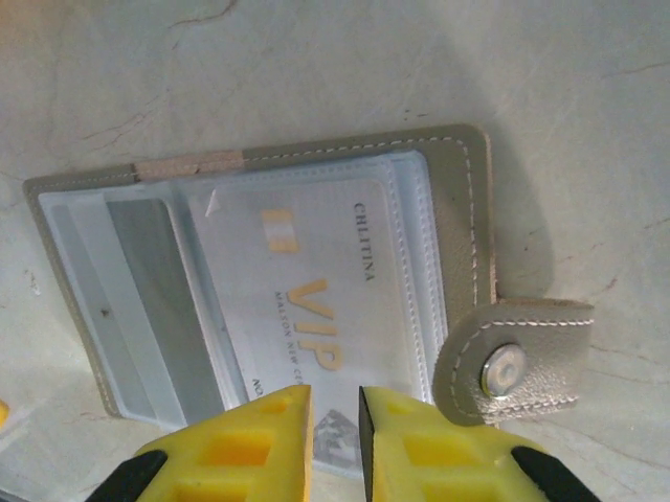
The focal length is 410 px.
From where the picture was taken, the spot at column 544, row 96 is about 77 mm away.
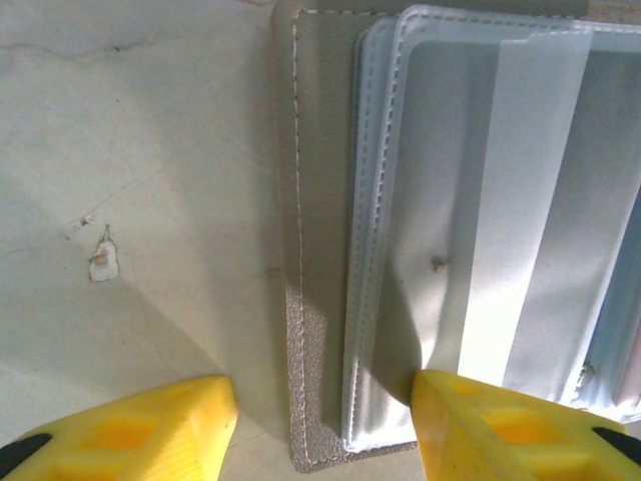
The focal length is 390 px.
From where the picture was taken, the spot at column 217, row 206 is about 77 mm away.
